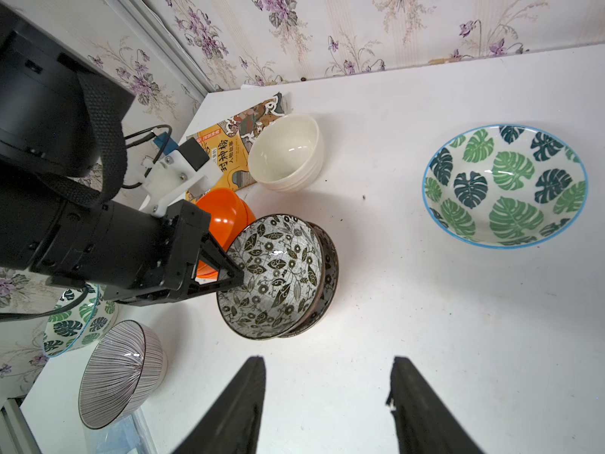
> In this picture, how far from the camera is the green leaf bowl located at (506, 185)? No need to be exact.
The camera is 250 millimetres from the green leaf bowl located at (506, 185).
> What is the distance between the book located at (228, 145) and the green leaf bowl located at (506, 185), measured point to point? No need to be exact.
Roughly 458 millimetres in a straight line.
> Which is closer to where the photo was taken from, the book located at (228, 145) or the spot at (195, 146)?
That would be the spot at (195, 146).
